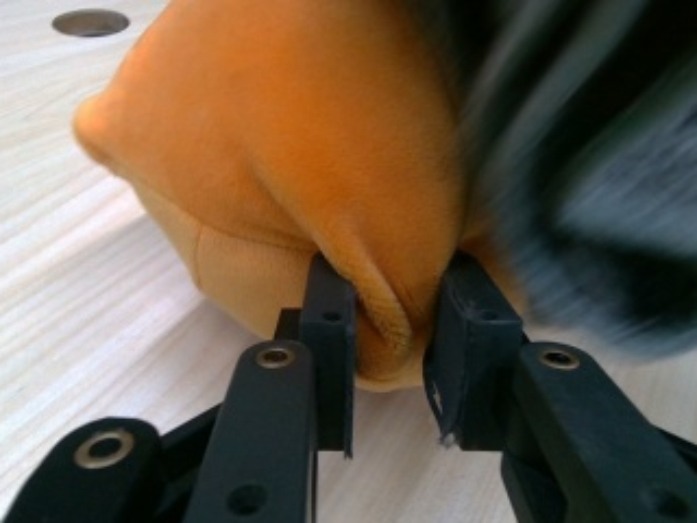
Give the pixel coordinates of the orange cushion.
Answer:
(303, 164)

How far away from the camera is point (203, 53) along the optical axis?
0.347ft

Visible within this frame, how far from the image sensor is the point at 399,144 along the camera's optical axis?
0.331ft

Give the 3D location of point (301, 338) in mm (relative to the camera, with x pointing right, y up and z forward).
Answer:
(-8, -13, 77)

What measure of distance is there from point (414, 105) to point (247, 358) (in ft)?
0.19

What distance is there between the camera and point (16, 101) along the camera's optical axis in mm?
257

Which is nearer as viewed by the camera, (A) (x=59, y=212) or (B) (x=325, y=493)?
(B) (x=325, y=493)

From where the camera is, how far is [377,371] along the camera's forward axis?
0.10 metres

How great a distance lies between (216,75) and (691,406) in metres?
0.19

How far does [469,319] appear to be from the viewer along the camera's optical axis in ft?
0.25

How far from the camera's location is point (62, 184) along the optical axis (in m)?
0.22

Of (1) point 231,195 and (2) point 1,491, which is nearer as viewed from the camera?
(1) point 231,195

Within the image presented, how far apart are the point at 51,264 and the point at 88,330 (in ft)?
0.12

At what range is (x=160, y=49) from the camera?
9.6cm

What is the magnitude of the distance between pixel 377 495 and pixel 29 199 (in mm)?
189

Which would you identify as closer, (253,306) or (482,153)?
(482,153)

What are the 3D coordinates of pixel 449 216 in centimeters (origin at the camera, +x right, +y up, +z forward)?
(1.9, 0.8, 8.8)

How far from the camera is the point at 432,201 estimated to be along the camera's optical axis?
0.285ft
